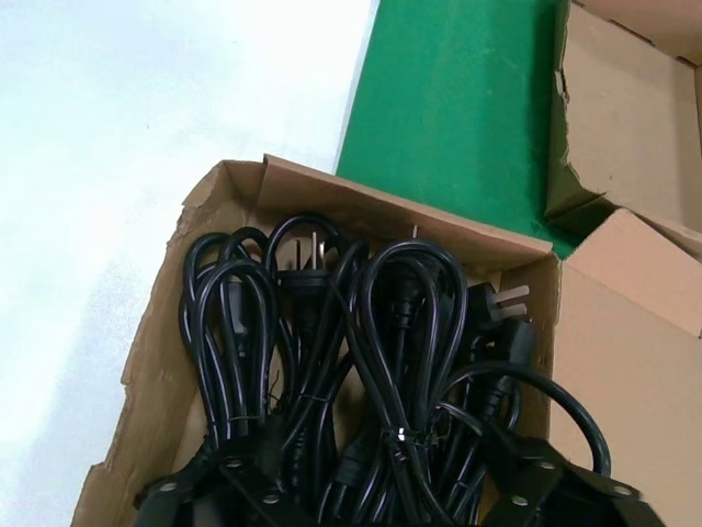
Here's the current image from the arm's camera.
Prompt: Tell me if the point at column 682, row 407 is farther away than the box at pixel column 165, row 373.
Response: Yes.

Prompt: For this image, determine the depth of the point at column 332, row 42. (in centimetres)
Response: 31.6cm.

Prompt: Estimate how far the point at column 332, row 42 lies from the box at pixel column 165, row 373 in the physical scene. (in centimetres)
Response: 25.5cm.

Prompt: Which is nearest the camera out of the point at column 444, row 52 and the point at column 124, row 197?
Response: The point at column 124, row 197.

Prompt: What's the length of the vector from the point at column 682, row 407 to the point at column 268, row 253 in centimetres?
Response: 31.0cm.

